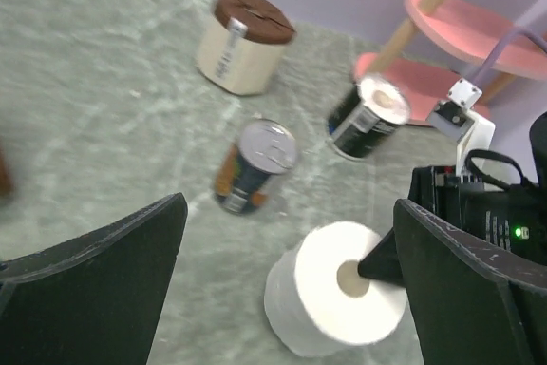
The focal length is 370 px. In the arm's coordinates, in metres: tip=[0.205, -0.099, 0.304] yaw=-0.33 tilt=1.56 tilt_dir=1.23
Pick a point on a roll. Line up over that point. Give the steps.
Roll: at (326, 310)
Spot straight below the gripper: (158, 348)
Error right in the picture: about 0.109 m
Error up in the picture: about 0.017 m
Picture right, in the arm's axes = (cos(yaw), sin(yaw)) = (cos(-0.33), sin(-0.33)) = (0.946, -0.324)
Picture up, in the arm's axes = (-sin(yaw), cos(yaw)) = (0.324, 0.946)
Move = error right * picture right + error up * picture up = 0.109 * (0.946, -0.324) + 0.017 * (0.324, 0.946) = (0.109, -0.019) m
Goal = tip + move = (0.205, -0.099) + (0.109, -0.019) = (0.314, -0.118) m
Distance to move = sqrt(0.109^2 + (-0.019)^2) = 0.111 m
Lined up already (within 0.02 m)? 0.111 >= 0.02, so no
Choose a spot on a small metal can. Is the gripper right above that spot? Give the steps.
Small metal can: at (262, 156)
Spot straight below the gripper: (158, 348)
Error right in the picture: about 0.047 m
Error up in the picture: about 0.177 m
Picture right, in the arm's axes = (cos(yaw), sin(yaw)) = (cos(-0.33), sin(-0.33)) = (0.946, -0.324)
Picture up, in the arm's axes = (-sin(yaw), cos(yaw)) = (0.324, 0.946)
Move = error right * picture right + error up * picture up = 0.047 * (0.946, -0.324) + 0.177 * (0.324, 0.946) = (0.102, 0.152) m
Goal = tip + move = (0.205, -0.099) + (0.102, 0.152) = (0.307, 0.053) m
Distance to move = sqrt(0.102^2 + 0.152^2) = 0.183 m
Lined up (within 0.02 m)? 0.183 >= 0.02, so no
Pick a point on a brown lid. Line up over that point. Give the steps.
Brown lid: at (269, 28)
Spot straight below the gripper: (158, 348)
Error right in the picture: about 0.032 m
Error up in the picture: about 0.395 m
Picture right, in the arm's axes = (cos(yaw), sin(yaw)) = (cos(-0.33), sin(-0.33)) = (0.946, -0.324)
Picture up, in the arm's axes = (-sin(yaw), cos(yaw)) = (0.324, 0.946)
Move = error right * picture right + error up * picture up = 0.032 * (0.946, -0.324) + 0.395 * (0.324, 0.946) = (0.158, 0.363) m
Goal = tip + move = (0.205, -0.099) + (0.158, 0.363) = (0.363, 0.264) m
Distance to move = sqrt(0.158^2 + 0.363^2) = 0.396 m
Lined up already (within 0.02 m)? 0.396 >= 0.02, so no
